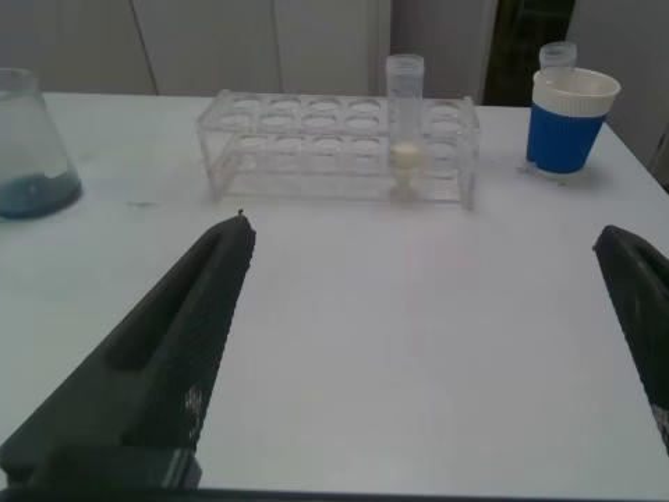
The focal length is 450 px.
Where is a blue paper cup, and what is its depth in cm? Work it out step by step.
Pixel: (567, 116)
Edge pixels: (567, 175), (578, 68)
Apparent span = sqrt((578 - 567)^2 + (175 - 68)^2) = 108 px
Real span ≈ 10.1 cm
Distance from the camera = focal length * real span / apparent span = 450 * 10.1 / 108 = 42.1 cm
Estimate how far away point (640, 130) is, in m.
1.513
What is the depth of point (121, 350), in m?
0.079
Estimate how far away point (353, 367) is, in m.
0.278
